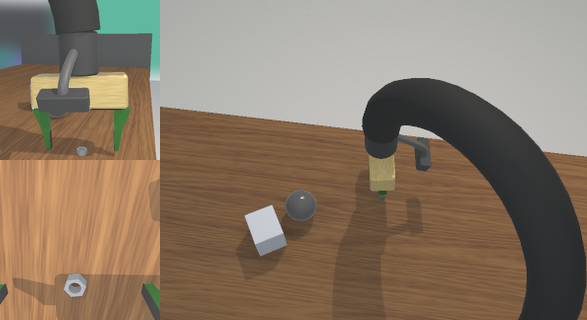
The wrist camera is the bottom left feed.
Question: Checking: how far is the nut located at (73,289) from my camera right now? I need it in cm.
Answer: About 12.2 cm

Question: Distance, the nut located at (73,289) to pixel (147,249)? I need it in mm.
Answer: About 68 mm

